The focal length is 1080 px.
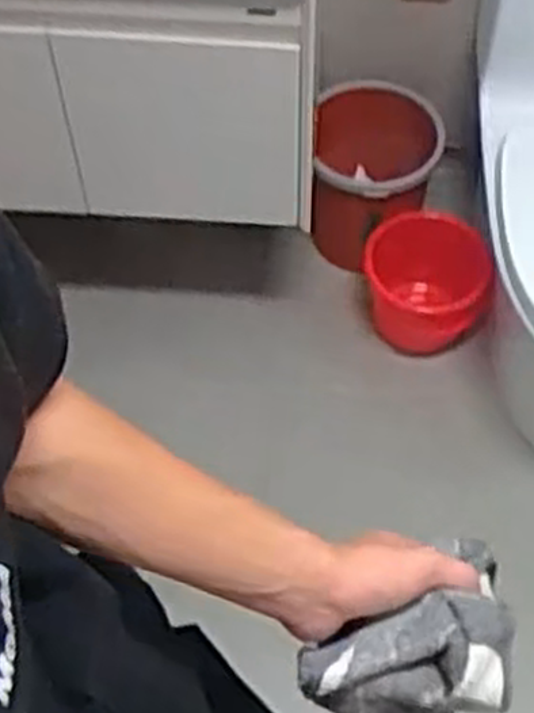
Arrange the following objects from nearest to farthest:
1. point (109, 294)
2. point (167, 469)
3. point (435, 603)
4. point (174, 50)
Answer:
point (167, 469) < point (435, 603) < point (174, 50) < point (109, 294)

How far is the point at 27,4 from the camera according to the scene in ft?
4.30

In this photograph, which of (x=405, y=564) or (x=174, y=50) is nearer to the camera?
(x=405, y=564)

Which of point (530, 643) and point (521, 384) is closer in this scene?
point (530, 643)

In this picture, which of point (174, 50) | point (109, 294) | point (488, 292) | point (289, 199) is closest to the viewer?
point (174, 50)

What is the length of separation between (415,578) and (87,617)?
21.8cm

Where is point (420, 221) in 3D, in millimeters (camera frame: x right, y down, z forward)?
(269, -236, 1856)

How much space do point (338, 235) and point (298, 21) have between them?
65.8cm

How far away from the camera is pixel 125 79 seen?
4.691ft

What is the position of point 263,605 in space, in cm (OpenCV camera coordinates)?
(-0.1, 14.2, 63.8)

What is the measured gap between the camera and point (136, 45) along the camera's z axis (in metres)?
1.38

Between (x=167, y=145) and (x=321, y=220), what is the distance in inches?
18.47

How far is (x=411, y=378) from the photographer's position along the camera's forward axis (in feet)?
6.49

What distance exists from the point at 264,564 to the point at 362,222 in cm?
131.7

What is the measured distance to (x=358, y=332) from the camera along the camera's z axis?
2.01 m

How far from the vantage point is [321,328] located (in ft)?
6.67

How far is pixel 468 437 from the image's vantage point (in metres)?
1.90

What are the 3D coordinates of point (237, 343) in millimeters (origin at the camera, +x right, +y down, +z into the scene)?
(-53, -26, 2023)

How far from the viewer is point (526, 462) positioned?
73.77 inches

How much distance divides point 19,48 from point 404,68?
790 mm

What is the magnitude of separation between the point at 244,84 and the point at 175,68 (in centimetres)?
9.4

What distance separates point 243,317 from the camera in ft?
6.70
